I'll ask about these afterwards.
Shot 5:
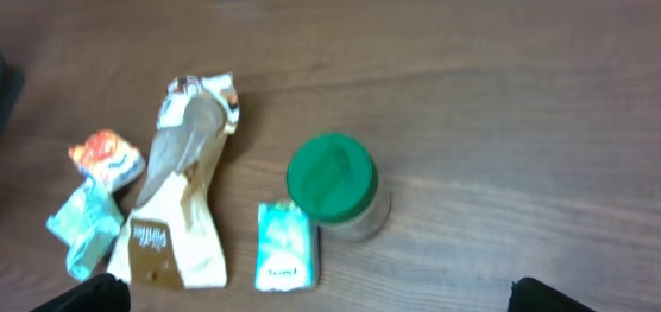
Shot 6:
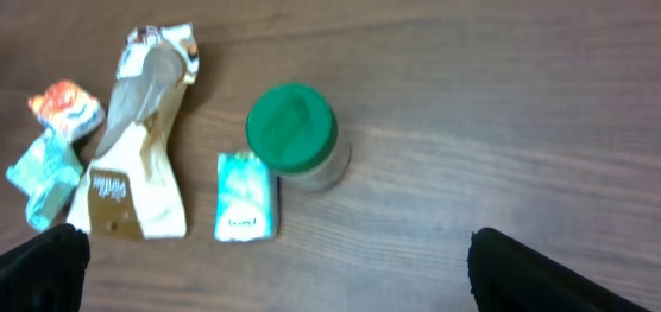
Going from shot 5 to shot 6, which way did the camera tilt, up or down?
down
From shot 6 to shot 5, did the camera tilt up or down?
up
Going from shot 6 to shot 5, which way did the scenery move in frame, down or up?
down
